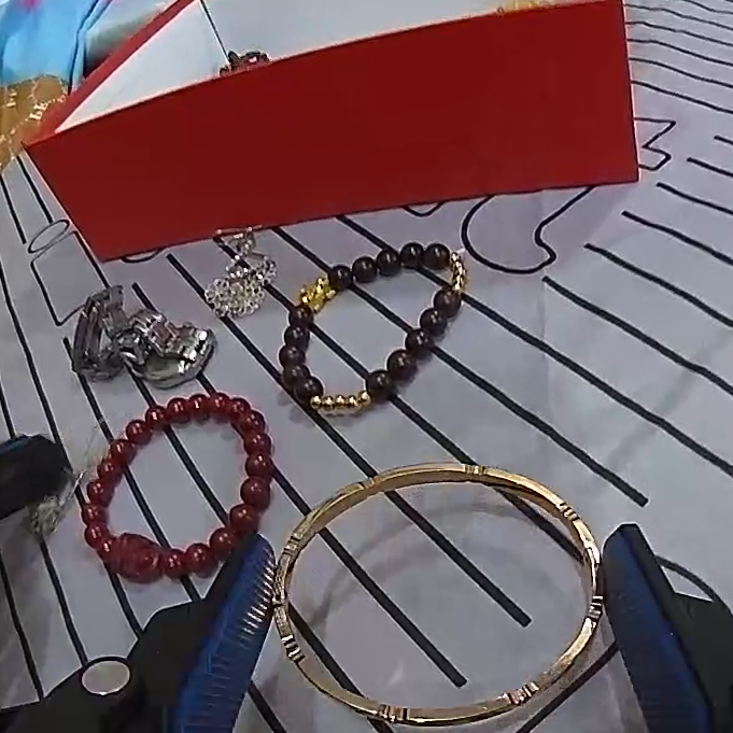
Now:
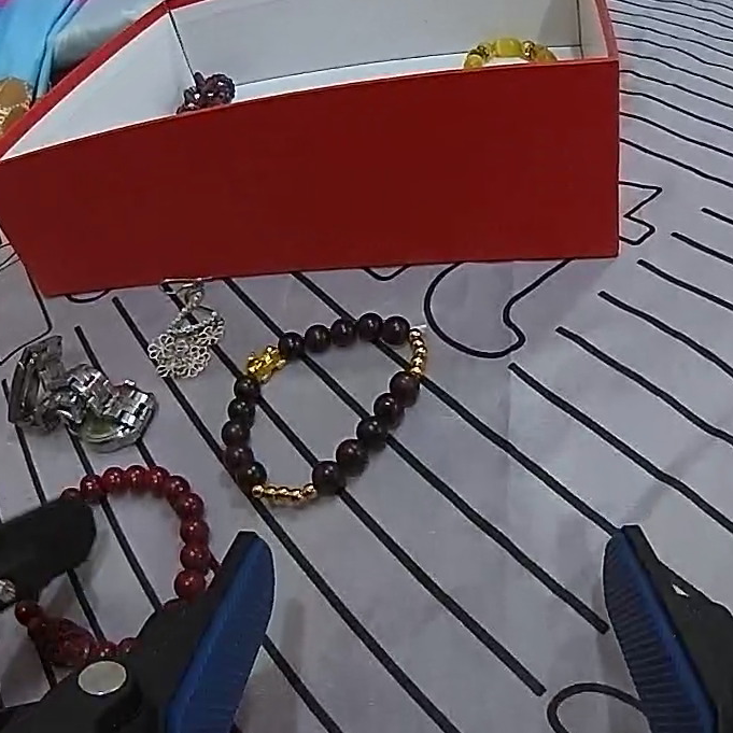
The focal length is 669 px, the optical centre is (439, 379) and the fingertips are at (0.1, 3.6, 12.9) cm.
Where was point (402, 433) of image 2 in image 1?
[447, 343]
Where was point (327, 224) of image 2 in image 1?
[365, 169]
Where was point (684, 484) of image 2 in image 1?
[709, 371]
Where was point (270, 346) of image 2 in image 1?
[321, 278]
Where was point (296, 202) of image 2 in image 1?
[336, 149]
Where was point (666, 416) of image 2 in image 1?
[690, 313]
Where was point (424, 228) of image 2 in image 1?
[456, 167]
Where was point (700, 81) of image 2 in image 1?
[707, 26]
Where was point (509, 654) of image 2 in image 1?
[556, 529]
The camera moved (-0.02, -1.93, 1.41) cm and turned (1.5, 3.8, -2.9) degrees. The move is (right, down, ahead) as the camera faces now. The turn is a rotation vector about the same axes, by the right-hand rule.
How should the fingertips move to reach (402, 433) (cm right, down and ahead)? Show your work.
Match in image 1: (447, 343)
Lens distortion: small
Without the rotation = (447, 343) rotated by (-1.5, -3.8, 2.9) degrees = (404, 360)
Shift in y = 360 - 433 = -73 px
Pixels from centre = 360 - 379 = -19 px
Depth = (focal length * move down - pixels from centre * move ahead) / shift = (669 * (-1.93) - (-19) * 1.41) / (-73) = (-1291.17 - (-26.79)) / (-73) = -1264.38 / (-73) = 17.3 cm
Right of the camera = (x - centre x) * depth / focal length = (402 - 439) * 17.3 / 669 = -1.0 cm
Down from the camera = (y - centre y) * depth / focal length = (433 - 379) * 17.3 / 669 = 1.4 cm
From the fingertips = (right, down, depth) - fingertips = (-1.0, 1.4, 17.3) - (0.1, 3.6, 12.9) = (-1.1, -2.2, 4.4) cm
Between the fingers? no
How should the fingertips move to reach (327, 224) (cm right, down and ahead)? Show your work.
Match in image 1: (365, 169)
Lens distortion: too large to triangulate
Depth by eye ~ 20.2 cm
Right of the camera ~ -3.5 cm
Down from the camera ~ -4.8 cm
From the fingertips = (right, down, depth) - fingertips = (-3.5, -4.8, 20.2) - (0.1, 3.6, 12.9) = (-3.6, -8.4, 7.3) cm
Between the fingers? no
